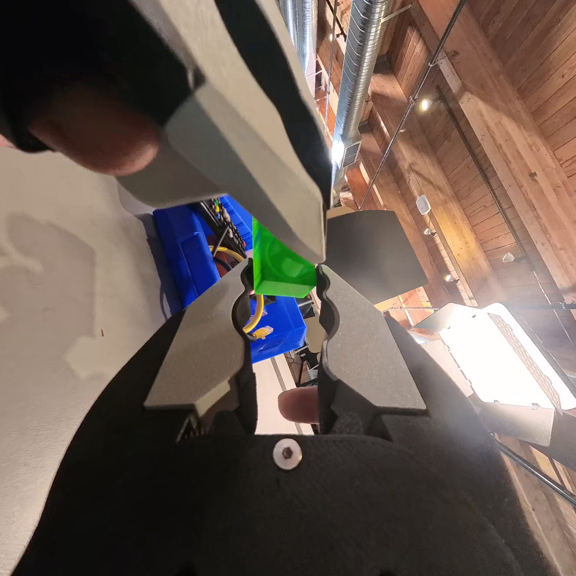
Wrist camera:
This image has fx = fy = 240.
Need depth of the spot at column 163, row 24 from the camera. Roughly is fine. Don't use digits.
four centimetres
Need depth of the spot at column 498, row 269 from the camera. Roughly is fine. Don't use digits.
three hundred sixteen centimetres
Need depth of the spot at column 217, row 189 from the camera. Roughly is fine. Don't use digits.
seven centimetres
